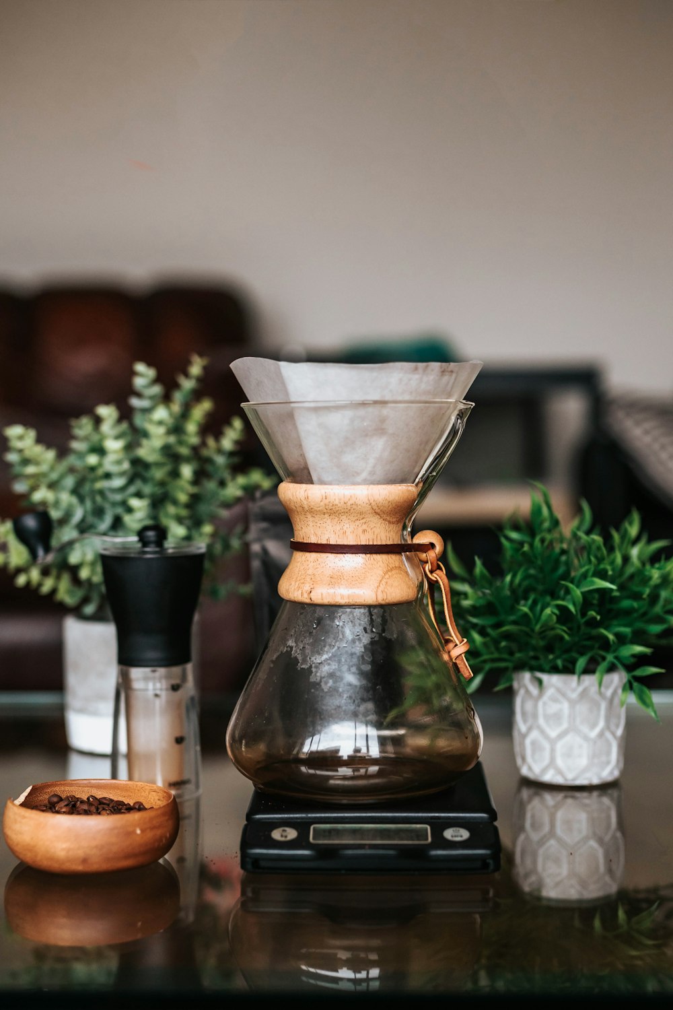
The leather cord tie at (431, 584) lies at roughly 850mm from the camera.
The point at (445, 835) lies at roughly 791mm from the camera.
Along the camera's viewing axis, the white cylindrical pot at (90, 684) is 1087mm out.
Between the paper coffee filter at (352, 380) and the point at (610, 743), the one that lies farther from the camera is the point at (610, 743).
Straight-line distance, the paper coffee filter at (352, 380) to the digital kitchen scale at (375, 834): 225mm.
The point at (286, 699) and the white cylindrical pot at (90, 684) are 310mm apart.
